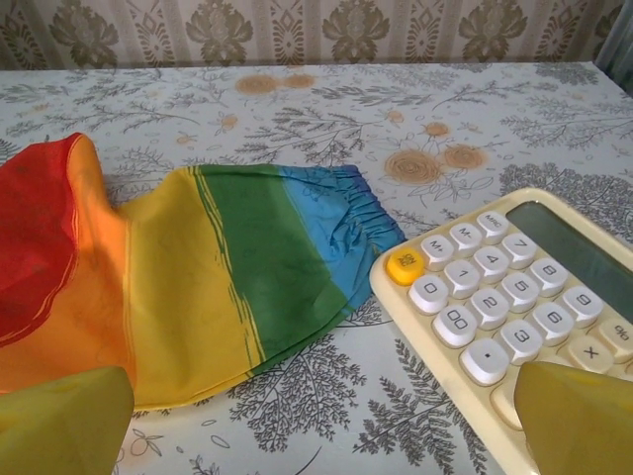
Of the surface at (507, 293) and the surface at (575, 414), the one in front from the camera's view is the surface at (575, 414).
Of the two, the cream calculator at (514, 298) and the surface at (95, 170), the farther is the surface at (95, 170).
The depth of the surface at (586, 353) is 16 centimetres.
